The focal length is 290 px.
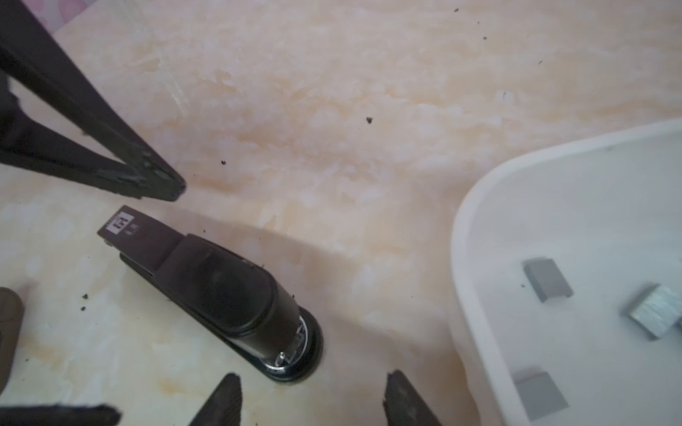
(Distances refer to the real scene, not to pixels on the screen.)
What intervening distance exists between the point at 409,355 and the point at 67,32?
637 mm

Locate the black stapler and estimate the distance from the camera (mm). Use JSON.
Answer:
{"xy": [223, 295], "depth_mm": 105}

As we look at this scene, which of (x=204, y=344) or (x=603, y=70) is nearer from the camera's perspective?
(x=204, y=344)

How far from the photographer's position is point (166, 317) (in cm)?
16.6

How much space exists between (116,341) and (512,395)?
202 mm

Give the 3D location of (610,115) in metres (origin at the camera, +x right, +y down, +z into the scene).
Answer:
(0.180, -0.061, 0.218)

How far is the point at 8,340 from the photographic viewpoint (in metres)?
0.16

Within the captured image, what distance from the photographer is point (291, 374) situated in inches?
5.52

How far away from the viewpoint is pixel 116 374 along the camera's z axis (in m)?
0.15

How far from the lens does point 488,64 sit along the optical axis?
261mm

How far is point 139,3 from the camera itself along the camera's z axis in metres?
0.44

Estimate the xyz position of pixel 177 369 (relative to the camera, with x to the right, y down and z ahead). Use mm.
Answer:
(-92, 82, 150)

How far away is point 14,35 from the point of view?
0.07 meters

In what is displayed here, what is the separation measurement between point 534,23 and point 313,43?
0.20 m

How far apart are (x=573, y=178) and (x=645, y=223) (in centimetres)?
6.2

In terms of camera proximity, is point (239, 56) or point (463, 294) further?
point (239, 56)

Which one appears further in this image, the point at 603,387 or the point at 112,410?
the point at 603,387

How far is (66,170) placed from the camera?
103mm
